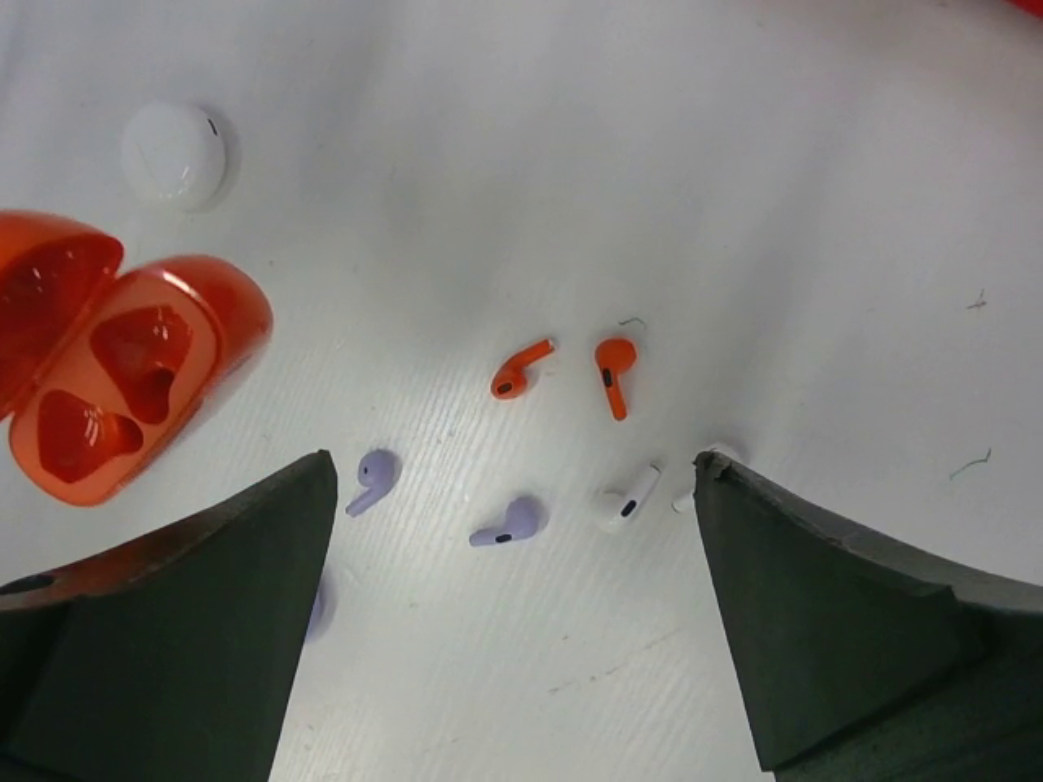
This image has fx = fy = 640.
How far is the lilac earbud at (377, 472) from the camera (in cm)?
29.9
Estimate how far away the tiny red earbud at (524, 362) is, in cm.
26.0
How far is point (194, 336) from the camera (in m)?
0.09
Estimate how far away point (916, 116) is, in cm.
23.0
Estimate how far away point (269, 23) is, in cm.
28.6
